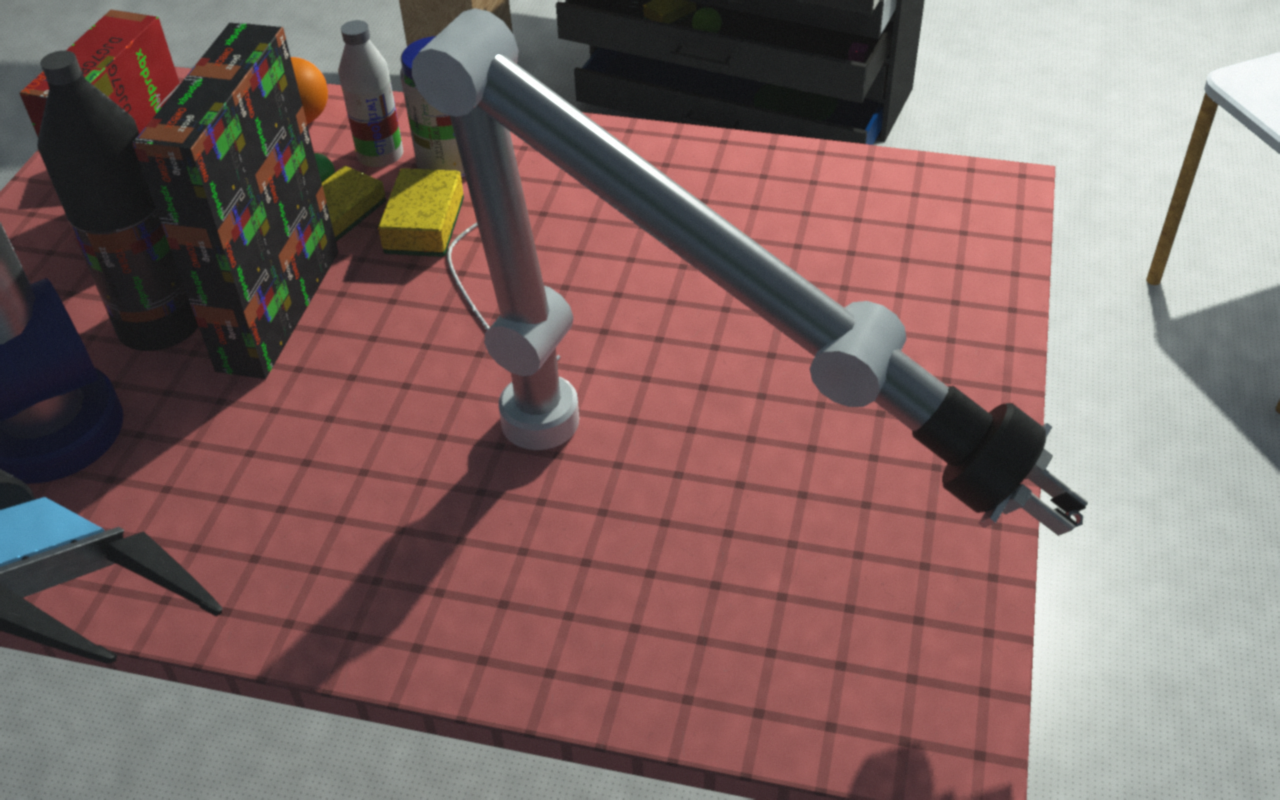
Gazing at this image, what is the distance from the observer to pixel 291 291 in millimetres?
1376

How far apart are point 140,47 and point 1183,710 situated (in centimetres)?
167.2

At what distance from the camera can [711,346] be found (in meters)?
1.361

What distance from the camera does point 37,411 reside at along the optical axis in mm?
1234

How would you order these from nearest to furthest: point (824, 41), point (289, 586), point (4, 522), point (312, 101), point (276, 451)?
point (4, 522) → point (289, 586) → point (276, 451) → point (312, 101) → point (824, 41)

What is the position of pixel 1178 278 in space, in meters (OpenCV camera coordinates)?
(1.058, -0.239, 2.675)

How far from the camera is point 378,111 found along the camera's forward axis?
153.4cm

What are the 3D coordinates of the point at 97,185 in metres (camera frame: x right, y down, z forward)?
(-0.491, -0.194, 1.233)

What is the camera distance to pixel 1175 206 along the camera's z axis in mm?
2527

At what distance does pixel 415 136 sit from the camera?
1530mm

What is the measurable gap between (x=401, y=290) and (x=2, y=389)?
0.406 meters

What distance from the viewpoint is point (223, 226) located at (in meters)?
1.220

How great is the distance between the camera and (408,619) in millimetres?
1144

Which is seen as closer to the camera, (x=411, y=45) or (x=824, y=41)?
(x=411, y=45)

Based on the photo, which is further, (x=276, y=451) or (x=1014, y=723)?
(x=276, y=451)

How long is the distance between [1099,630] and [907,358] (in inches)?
49.33

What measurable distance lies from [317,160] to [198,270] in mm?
316
